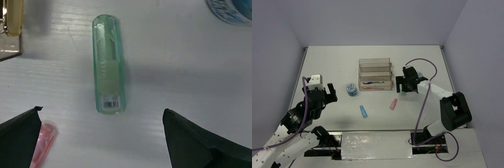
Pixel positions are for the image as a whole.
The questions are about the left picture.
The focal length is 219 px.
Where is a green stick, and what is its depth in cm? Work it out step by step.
Location: (108, 63)
Edge pixels: (105, 14), (111, 113)
Apparent size = √((111 − 105)² + (113 − 14)²) = 99 px
Real size ≈ 8.6 cm
Depth = focal length × real size ÷ apparent size = 219 × 8.6 ÷ 99 = 19.0 cm
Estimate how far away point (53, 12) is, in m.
0.191
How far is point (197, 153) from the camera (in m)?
0.091
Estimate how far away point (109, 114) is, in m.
0.209
